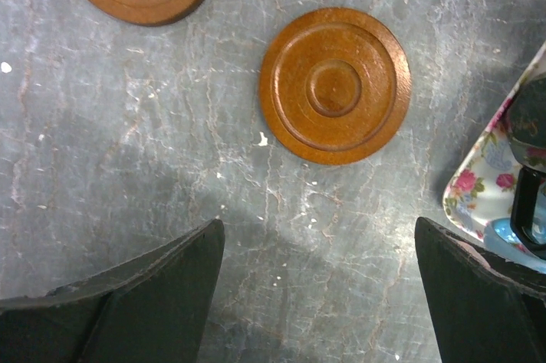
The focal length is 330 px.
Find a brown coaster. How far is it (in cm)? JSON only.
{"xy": [336, 82], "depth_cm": 24.0}
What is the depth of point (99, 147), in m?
0.263
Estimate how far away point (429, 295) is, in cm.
13.0
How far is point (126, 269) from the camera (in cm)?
9.0
